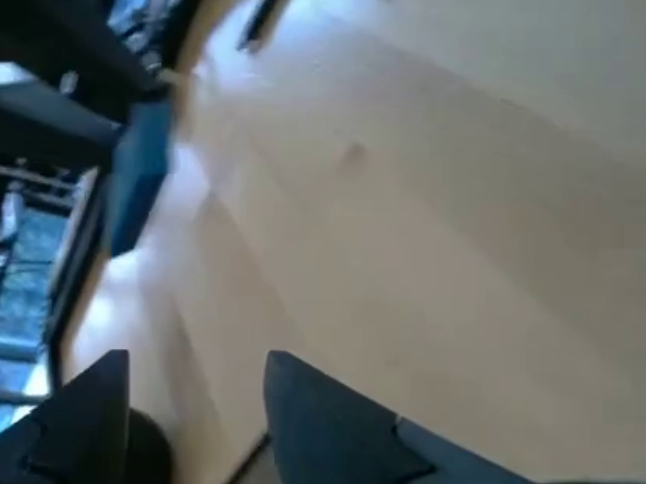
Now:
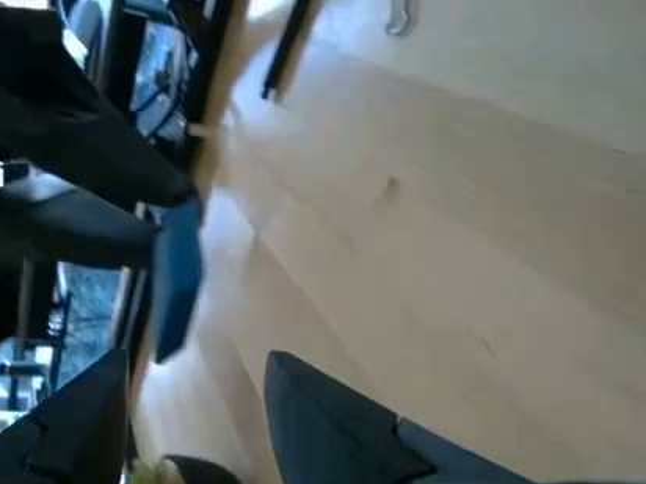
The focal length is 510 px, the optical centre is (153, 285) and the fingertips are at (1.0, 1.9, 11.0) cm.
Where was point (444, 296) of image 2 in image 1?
[388, 268]
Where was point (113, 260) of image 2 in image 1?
[71, 157]
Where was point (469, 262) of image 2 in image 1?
[416, 235]
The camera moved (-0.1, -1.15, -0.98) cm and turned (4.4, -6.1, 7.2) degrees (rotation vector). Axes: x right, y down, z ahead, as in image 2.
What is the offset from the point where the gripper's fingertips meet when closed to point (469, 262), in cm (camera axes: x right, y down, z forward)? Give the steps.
In image 1: (416, 235)
Lens distortion: small
With the camera's turn undone = (416, 235) rotated by (-4.4, 6.1, -7.2) degrees = (480, 234)
Disparity in y = 234 − 262 = -28 px
Pixels from centre = 234 − 285 = -51 px
Depth = (focal length × move down − pixels from centre × move ahead) / disparity = (510 × (-1.15) − (-51) × (-0.98)) / (-28) = (-586.5 − 49.98) / (-28) = -636.48 / (-28) = 22.7 cm
Right of the camera = (x − centre x) × depth / focal length = (469 − 153) × 22.7 / 510 = 14.1 cm
Down from the camera = (y − centre y) × depth / focal length = (262 − 285) × 22.7 / 510 = -1.0 cm
From the fingertips = (right, down, depth) − fingertips = (14.1, -1.0, 22.7) − (1.0, 1.9, 11.0) = (13.1, -2.9, 11.7) cm
If I closed now, would that point be between the fingertips? no
